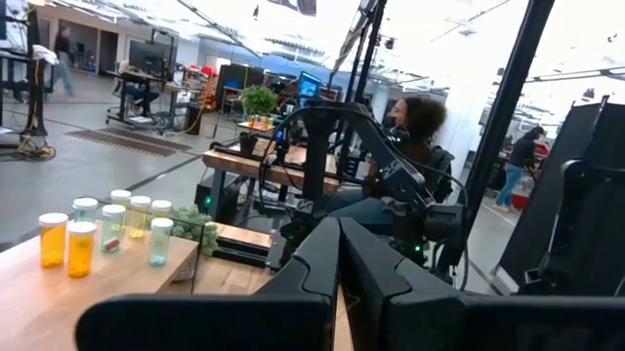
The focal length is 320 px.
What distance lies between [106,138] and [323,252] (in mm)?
5084

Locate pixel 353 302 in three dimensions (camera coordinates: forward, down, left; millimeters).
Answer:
(83, 33, -10)

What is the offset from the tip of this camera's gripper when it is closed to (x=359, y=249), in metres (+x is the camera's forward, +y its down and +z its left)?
(-0.031, -0.001, -0.001)

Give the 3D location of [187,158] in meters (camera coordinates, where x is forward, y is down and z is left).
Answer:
(4.266, -0.266, 1.724)

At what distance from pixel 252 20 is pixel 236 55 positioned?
0.587 meters

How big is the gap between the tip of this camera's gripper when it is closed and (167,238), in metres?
0.386

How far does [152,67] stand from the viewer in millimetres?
4829

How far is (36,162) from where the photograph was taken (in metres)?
3.049

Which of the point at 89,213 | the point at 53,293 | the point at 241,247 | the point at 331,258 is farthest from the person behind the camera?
the point at 241,247

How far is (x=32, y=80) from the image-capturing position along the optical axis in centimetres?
336.8

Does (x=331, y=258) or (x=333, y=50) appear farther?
(x=333, y=50)

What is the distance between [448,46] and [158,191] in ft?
14.160

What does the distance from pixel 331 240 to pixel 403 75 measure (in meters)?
5.171

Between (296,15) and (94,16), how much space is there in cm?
318.4

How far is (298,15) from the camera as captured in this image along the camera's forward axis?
473.5 cm

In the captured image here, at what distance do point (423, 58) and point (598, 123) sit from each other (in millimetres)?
2779

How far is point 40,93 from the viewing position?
344.7 centimetres

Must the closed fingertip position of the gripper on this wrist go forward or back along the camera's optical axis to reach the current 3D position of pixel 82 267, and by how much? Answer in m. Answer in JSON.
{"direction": "forward", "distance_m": 0.261}

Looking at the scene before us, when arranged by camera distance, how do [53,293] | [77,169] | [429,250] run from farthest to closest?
[77,169] → [429,250] → [53,293]

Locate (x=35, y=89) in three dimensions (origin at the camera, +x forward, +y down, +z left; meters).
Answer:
(3.403, -0.968, 3.034)

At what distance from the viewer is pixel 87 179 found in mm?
2931

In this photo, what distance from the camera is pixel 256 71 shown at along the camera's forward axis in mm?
5049

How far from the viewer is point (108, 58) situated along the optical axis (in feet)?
16.688

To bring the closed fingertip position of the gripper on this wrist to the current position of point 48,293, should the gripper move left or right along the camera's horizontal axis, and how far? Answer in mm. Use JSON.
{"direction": "left", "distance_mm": 294}

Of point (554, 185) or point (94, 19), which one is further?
point (94, 19)

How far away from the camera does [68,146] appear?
3.644 meters

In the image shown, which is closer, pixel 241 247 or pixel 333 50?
pixel 241 247
